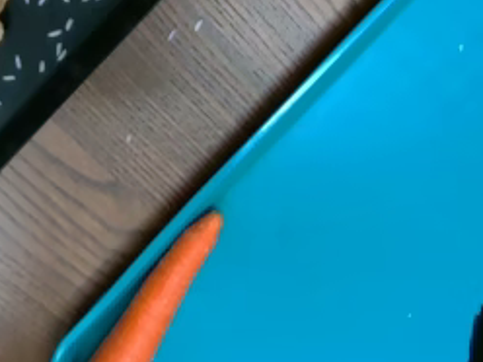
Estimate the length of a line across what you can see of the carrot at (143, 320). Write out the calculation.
Real span: about 2.5 cm
Endpoints: (124, 307), (164, 335)
Span in pixels = sqrt((164 - 124)^2 + (335 - 307)^2) = 49 px
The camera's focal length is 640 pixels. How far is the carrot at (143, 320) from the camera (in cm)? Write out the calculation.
Depth = focal length * real span / span in pixels = 640 * 2.5 / 49 = 32.7 cm
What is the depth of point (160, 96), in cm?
31.9
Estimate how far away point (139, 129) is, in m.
0.322
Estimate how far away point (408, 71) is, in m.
0.324
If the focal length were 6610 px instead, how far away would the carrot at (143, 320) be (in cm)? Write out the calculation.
Depth = focal length * real span / span in pixels = 6610 * 2.5 / 49 = 337.2 cm
